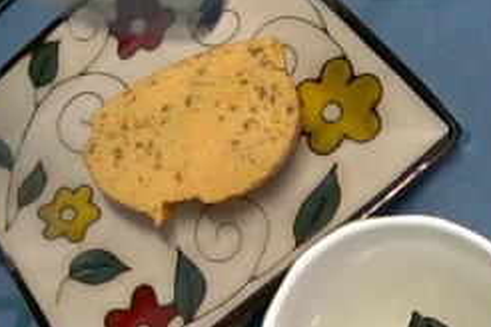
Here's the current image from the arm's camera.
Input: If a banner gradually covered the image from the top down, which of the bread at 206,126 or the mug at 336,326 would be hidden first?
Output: The bread
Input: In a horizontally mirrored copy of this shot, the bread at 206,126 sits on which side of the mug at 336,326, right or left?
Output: Right
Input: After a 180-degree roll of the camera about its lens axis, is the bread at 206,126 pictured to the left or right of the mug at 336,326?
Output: Right
